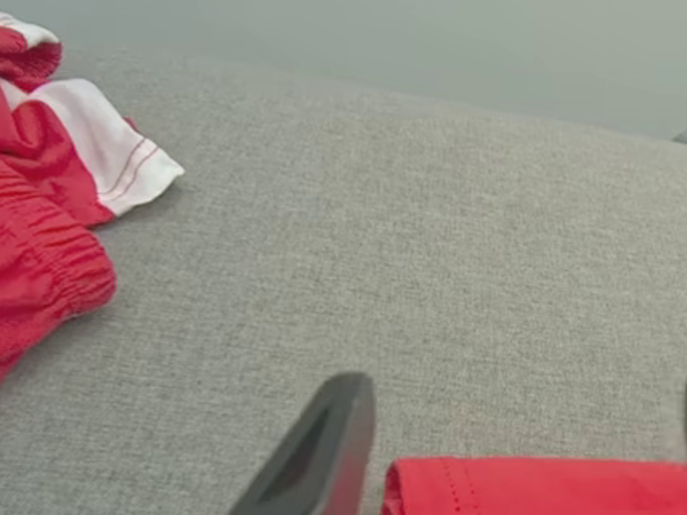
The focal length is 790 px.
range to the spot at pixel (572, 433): 8.6 in.
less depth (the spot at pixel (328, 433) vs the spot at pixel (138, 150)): The spot at pixel (328, 433).
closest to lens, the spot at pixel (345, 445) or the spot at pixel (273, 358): The spot at pixel (345, 445).
